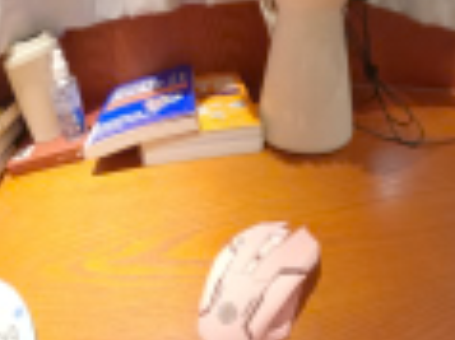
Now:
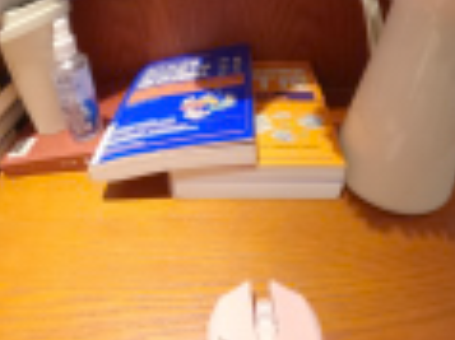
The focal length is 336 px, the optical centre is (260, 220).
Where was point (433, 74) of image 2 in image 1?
[308, 49]
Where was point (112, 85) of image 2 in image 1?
[93, 103]
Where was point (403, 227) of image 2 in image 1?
[313, 161]
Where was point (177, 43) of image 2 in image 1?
[138, 69]
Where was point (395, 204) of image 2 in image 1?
[303, 146]
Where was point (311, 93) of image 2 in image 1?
[237, 88]
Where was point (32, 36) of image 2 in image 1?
[34, 63]
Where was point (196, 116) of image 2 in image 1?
[156, 108]
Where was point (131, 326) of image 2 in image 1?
[121, 239]
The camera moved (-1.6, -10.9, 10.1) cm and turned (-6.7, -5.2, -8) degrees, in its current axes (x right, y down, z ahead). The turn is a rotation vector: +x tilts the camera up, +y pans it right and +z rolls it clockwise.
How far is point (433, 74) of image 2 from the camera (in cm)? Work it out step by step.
Same point in image 1: (308, 49)
Lens distortion: too large to triangulate
Estimated depth ≈ 20.2 cm
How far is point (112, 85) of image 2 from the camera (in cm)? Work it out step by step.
Same point in image 1: (93, 103)
Lens distortion: too large to triangulate
Estimated depth ≈ 39.0 cm
